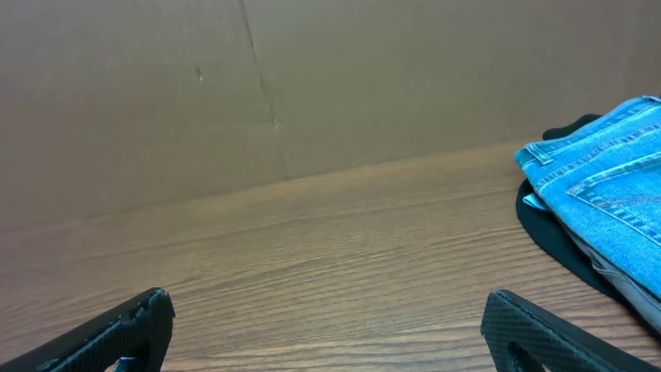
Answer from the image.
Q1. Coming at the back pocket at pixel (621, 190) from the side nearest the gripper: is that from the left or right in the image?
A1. Left

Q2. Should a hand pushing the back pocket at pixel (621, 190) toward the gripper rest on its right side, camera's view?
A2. Yes

